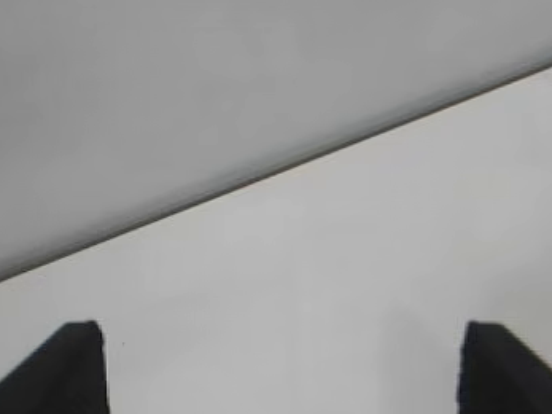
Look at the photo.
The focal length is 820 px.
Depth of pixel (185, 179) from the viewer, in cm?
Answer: 35.6
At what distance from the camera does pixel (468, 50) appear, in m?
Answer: 0.372
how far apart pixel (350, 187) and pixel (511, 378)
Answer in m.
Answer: 0.257
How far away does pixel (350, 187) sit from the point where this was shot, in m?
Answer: 0.357
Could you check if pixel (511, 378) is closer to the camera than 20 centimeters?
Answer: yes
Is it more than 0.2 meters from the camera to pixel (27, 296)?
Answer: yes
